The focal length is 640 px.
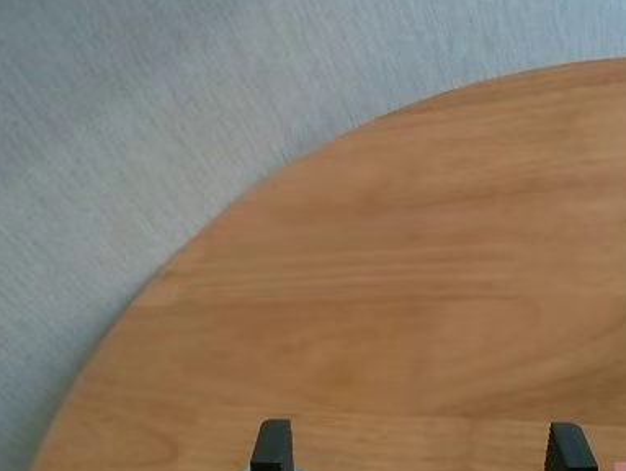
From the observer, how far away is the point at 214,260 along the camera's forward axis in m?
0.48

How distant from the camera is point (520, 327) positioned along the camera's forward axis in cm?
33.0

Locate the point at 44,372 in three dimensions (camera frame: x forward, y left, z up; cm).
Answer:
(47.2, 19.0, -9.8)

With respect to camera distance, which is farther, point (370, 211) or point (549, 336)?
point (370, 211)

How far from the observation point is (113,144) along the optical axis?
18.09 inches

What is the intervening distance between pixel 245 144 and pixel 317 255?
13.2 cm

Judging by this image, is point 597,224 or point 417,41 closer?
point 597,224

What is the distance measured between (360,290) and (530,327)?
0.11m

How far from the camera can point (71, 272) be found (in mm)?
465

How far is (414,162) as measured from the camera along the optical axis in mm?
471

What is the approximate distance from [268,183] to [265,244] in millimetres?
75

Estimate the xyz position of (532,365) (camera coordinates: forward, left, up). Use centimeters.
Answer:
(31.1, -11.0, -6.5)

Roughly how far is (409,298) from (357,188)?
12.4 centimetres

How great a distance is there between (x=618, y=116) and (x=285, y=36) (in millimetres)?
259

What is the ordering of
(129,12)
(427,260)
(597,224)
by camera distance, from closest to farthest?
1. (597,224)
2. (427,260)
3. (129,12)

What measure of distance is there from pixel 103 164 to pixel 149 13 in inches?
4.14

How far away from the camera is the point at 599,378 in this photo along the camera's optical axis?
0.29 m

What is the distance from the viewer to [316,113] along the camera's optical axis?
558 mm

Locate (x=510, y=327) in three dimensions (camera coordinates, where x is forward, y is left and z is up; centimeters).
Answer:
(33.2, -10.6, -4.9)

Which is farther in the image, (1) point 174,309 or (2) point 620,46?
(2) point 620,46

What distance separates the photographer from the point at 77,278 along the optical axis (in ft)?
1.54

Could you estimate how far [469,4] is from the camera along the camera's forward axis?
63.8 cm

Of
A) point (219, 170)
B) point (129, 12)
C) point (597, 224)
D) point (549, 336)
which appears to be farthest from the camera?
point (219, 170)
